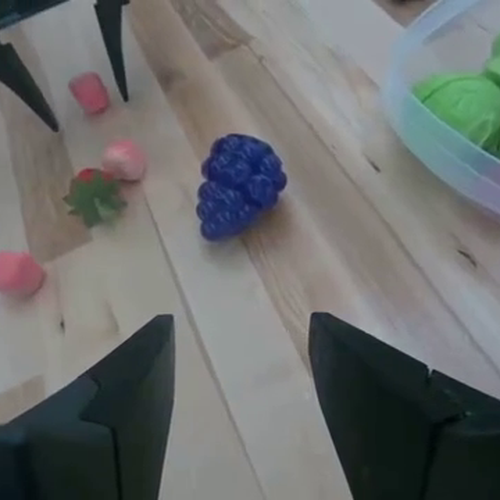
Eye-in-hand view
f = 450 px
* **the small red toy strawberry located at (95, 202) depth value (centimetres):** 29.1
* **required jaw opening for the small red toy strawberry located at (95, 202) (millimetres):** 33
